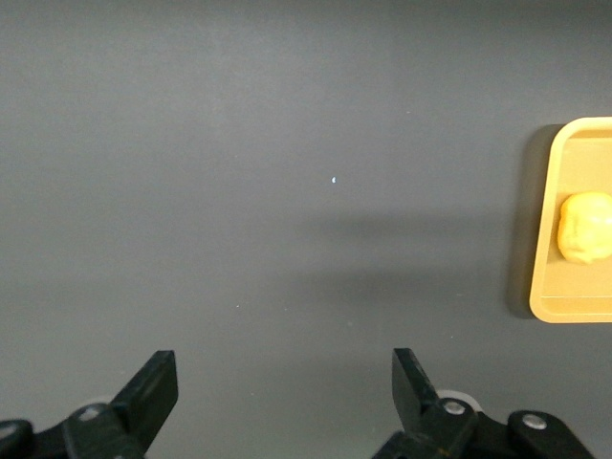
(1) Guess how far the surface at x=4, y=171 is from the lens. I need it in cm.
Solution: 47.4 centimeters.
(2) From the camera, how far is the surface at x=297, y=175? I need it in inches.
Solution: 18.6 inches.
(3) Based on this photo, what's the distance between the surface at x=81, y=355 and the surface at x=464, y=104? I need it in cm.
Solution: 63.0 centimeters.
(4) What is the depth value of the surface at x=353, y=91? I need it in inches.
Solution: 17.6 inches.
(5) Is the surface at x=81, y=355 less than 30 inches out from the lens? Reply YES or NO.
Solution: YES.
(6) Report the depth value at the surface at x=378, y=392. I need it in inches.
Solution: 21.8 inches.
